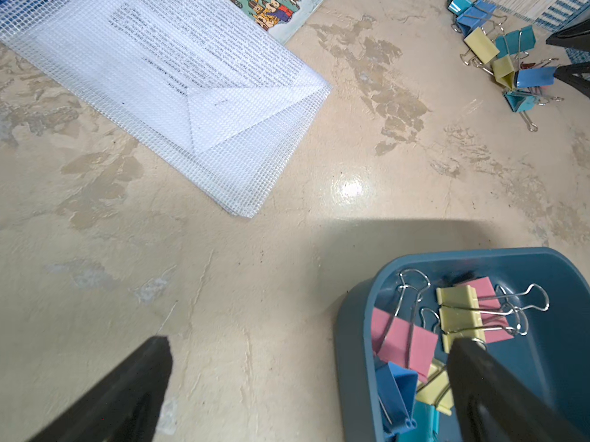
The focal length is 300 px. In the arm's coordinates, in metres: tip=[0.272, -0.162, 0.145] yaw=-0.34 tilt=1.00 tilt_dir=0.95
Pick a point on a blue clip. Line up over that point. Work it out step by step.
Blue clip: at (396, 379)
Where the gripper would land: (240, 348)
Gap right in the image ≈ 0.100 m
Gap up in the image ≈ -0.018 m
Image right, in the arm's axes = (cos(yaw), sin(yaw)) = (cos(-0.34), sin(-0.34)) = (0.943, -0.333)
Image up, in the arm's axes = (-sin(yaw), cos(yaw)) = (0.333, 0.943)
Move = gap right × image right + gap up × image up = 0.100 × (0.943, -0.333) + (-0.018) × (0.333, 0.943) = (0.088, -0.050) m
Target = tip + move = (0.272, -0.162) + (0.088, -0.050) = (0.360, -0.212) m
Length of the move = √(0.088² + (-0.050)²) = 0.101 m
Lined up before moving (within 0.02 m)? 0.101 ≥ 0.02, so no
